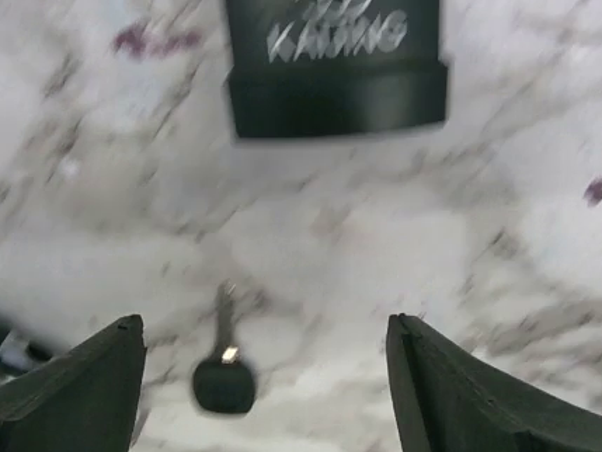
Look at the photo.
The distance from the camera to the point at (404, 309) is 20.5 centimeters.
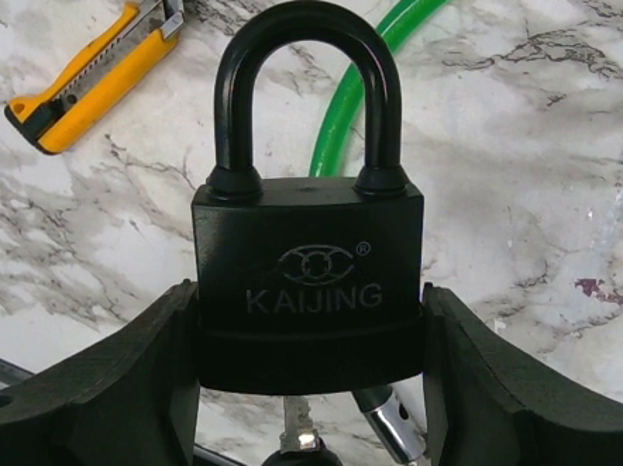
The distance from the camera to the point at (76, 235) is 37.0 centimeters.
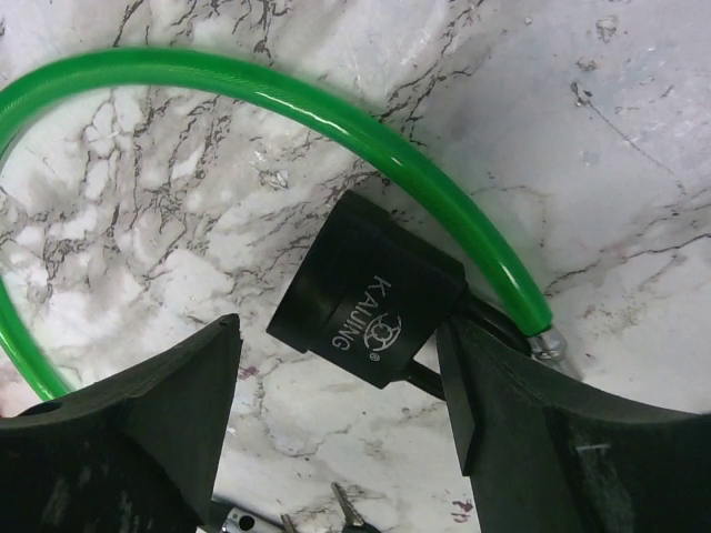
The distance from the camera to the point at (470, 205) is 12.9 centimeters.
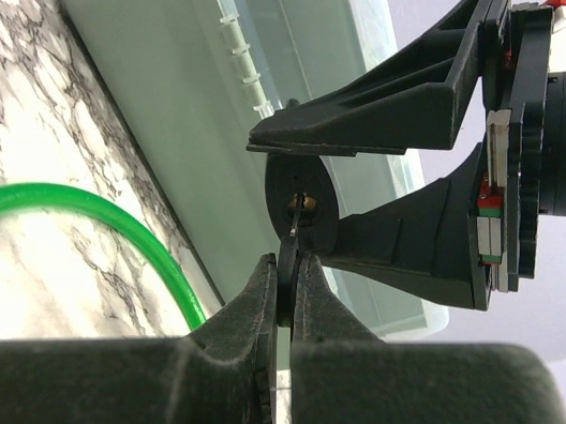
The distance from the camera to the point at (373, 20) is 29.0 centimeters.
